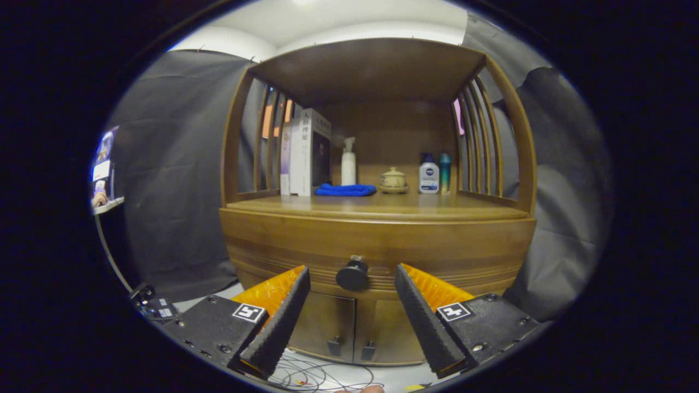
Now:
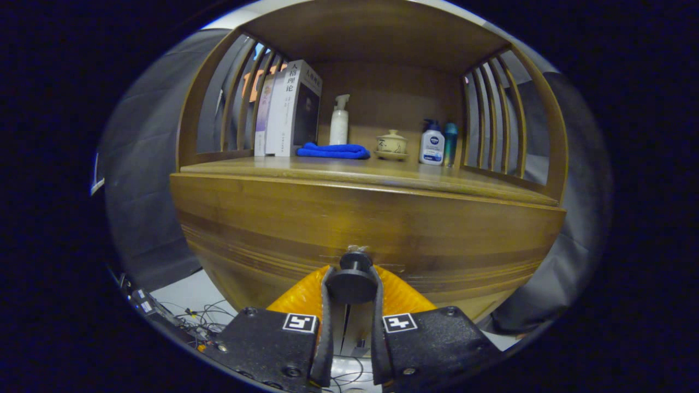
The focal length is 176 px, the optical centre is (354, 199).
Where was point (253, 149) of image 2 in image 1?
[279, 189]
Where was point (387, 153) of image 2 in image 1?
[389, 188]
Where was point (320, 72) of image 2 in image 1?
[328, 115]
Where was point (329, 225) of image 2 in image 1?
[340, 246]
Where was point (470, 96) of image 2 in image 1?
[459, 122]
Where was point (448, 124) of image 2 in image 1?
[442, 154]
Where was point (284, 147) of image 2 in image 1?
[305, 188]
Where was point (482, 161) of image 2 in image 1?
[471, 185]
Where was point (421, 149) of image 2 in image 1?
[419, 180]
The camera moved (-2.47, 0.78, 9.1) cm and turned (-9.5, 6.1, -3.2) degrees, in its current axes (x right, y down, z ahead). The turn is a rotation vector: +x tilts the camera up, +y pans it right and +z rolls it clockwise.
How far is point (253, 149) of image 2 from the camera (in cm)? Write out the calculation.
In image 1: (279, 189)
Lens distortion: too large to triangulate
Estimated depth ≈ 34.1 cm
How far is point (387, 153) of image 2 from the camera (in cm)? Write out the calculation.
In image 1: (389, 188)
Lens distortion: too large to triangulate
Estimated depth ≈ 37.9 cm
